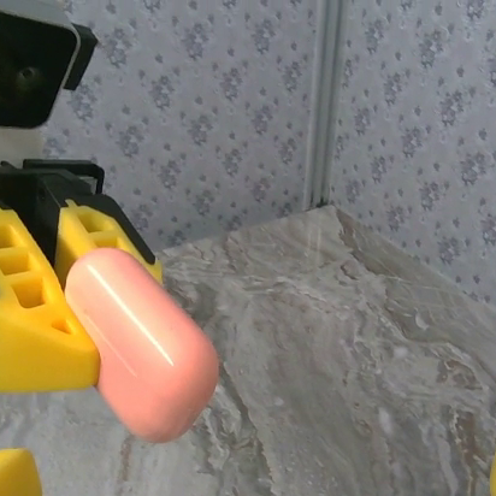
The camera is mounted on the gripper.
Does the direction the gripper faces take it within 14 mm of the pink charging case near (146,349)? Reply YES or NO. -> NO
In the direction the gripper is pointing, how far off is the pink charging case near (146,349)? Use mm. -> 41
